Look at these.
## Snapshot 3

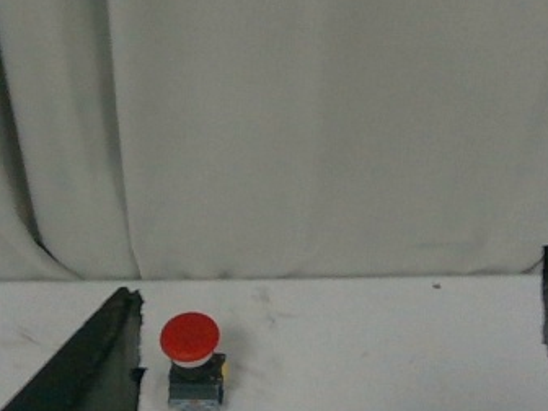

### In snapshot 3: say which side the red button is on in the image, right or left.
left

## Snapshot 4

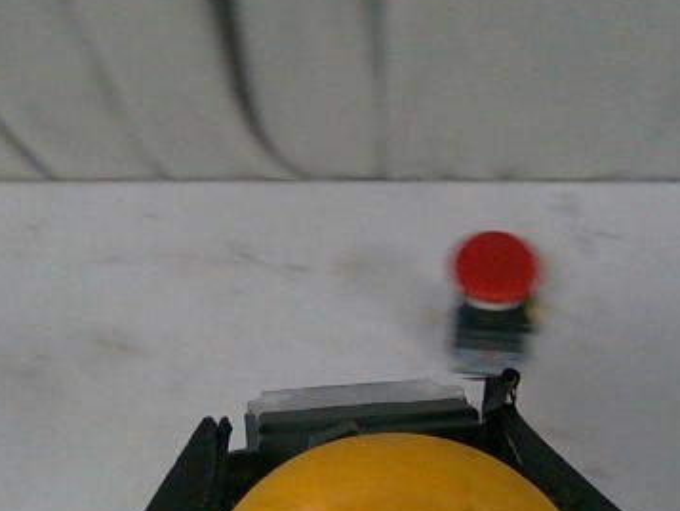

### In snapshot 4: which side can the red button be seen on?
right

